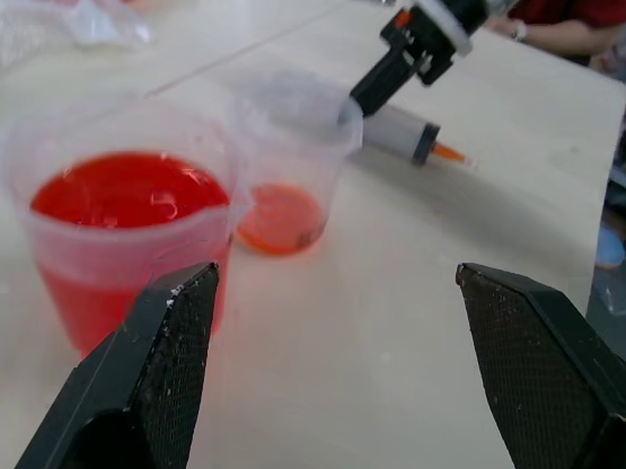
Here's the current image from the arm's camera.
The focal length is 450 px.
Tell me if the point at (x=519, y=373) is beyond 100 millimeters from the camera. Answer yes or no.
No.

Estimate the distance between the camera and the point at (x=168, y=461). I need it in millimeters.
66 millimeters.

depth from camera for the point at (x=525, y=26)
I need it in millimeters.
907 millimeters.

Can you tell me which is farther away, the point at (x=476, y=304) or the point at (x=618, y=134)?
The point at (x=618, y=134).

